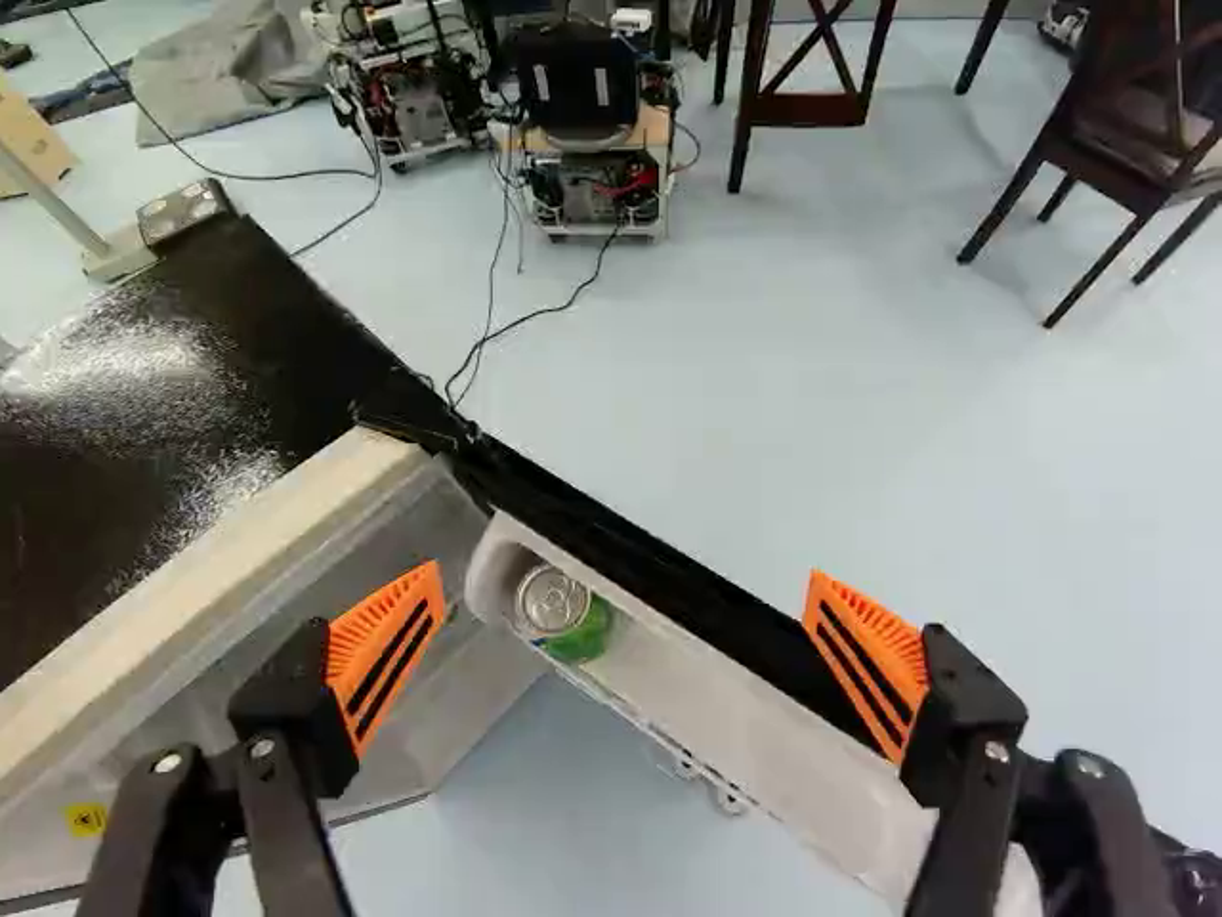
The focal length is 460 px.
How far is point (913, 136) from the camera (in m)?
1.904
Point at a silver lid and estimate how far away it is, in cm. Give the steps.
Position in the image: (554, 602)
Opposite edges: (522, 584), (581, 620)
Apparent size = √((581 - 522)² + (620 - 584)²) = 69 px
Actual size ≈ 5.0 cm
Distance = focal length · actual size / apparent size = 460 · 5.0 / 69 = 33.3 cm
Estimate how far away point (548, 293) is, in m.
1.576
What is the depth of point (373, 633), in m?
0.135
